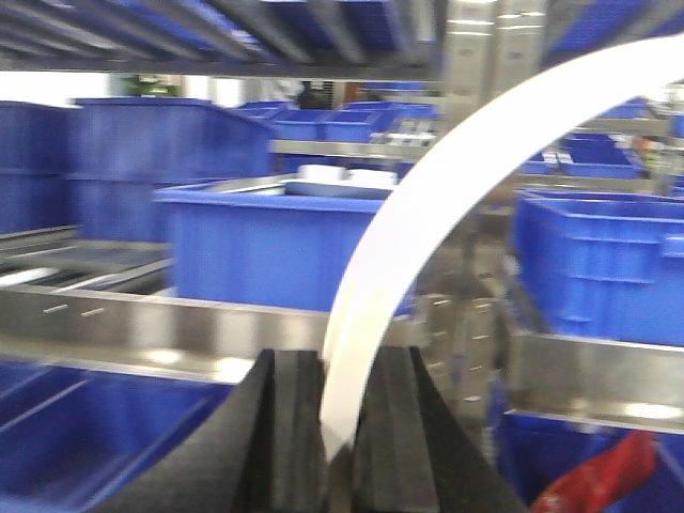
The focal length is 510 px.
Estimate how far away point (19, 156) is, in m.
1.090
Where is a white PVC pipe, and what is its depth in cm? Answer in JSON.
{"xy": [466, 165], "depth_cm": 9.7}
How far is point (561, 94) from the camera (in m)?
0.097
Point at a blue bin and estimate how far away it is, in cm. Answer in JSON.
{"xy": [143, 139], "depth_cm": 103.2}
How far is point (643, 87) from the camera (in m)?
0.102
